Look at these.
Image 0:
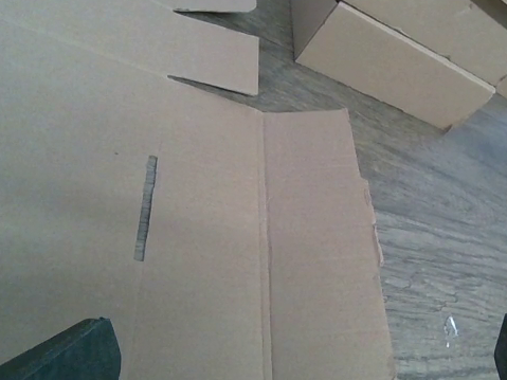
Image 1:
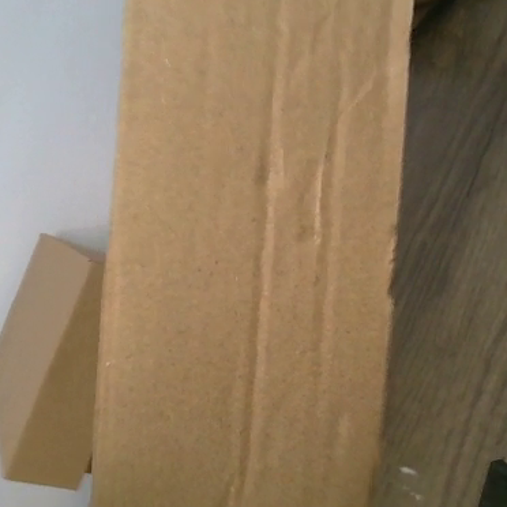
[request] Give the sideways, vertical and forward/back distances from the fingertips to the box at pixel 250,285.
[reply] 0.2 cm to the right; 3.6 cm up; 1.1 cm forward
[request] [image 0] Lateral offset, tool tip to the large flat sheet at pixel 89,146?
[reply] 10.7 cm to the left
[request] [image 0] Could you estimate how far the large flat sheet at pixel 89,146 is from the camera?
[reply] around 20.2 cm
